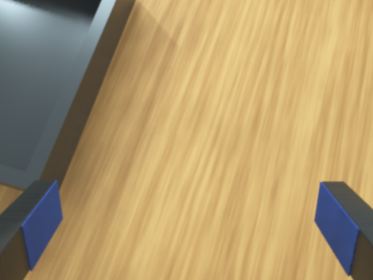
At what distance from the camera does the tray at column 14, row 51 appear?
7.8 in

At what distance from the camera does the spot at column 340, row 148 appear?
8.3 in

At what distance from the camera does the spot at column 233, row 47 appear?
8.8 in

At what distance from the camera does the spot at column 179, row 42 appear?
8.6 in

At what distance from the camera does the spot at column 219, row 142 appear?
7.9 in

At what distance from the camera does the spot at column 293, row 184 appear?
7.9 in

